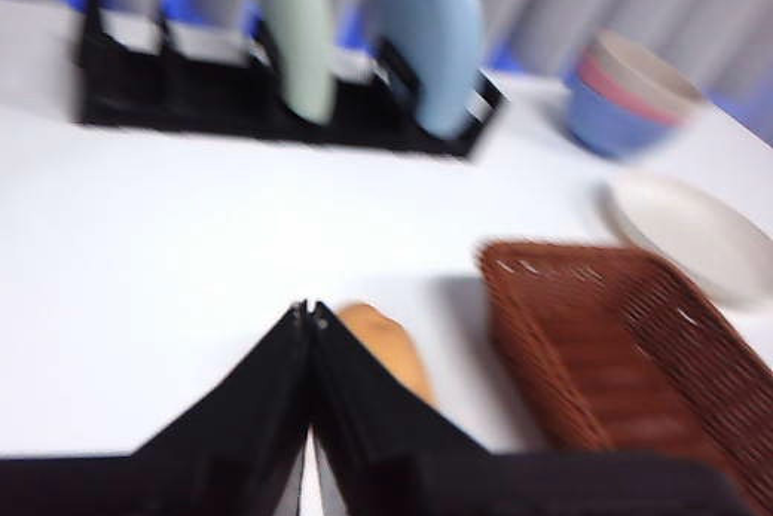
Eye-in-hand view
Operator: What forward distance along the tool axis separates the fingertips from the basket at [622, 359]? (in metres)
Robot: 0.311 m.
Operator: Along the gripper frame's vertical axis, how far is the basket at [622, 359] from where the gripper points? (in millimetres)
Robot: Down by 223 mm.
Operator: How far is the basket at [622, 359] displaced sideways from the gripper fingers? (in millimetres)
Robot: Right by 232 mm.
